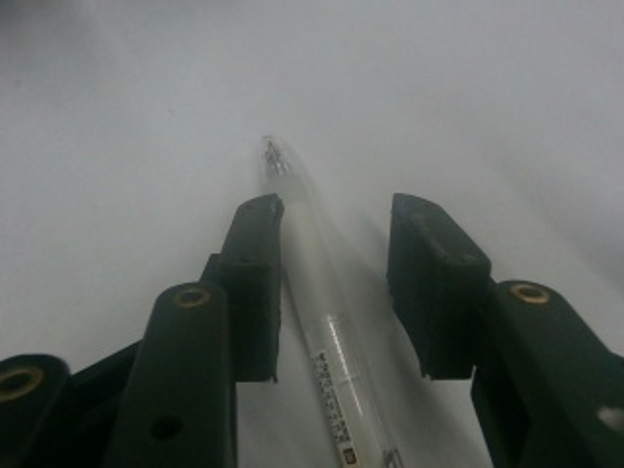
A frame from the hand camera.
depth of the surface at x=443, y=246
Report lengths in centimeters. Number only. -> 7.5
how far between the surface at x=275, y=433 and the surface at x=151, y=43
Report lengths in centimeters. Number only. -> 12.7
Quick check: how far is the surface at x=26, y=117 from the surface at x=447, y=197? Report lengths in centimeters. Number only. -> 12.9
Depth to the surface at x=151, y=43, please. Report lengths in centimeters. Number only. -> 14.1
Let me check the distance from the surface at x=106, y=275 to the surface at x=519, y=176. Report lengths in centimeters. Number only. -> 11.7
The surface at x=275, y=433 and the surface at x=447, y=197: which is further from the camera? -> surface at x=447, y=197
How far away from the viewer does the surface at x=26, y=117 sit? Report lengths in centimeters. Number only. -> 12.8
